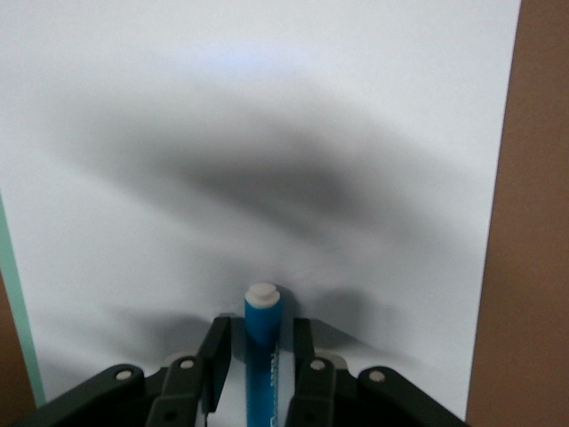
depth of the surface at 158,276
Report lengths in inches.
I'd estimate 6.2 inches.
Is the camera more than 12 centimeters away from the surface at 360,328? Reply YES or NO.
YES.
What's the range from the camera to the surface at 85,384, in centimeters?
That's 10.5 centimeters.
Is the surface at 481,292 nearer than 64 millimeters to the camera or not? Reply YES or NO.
NO.
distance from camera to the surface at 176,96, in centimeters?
13.6 centimeters, roughly.
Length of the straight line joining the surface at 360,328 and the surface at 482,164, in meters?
Roughly 0.089 meters.
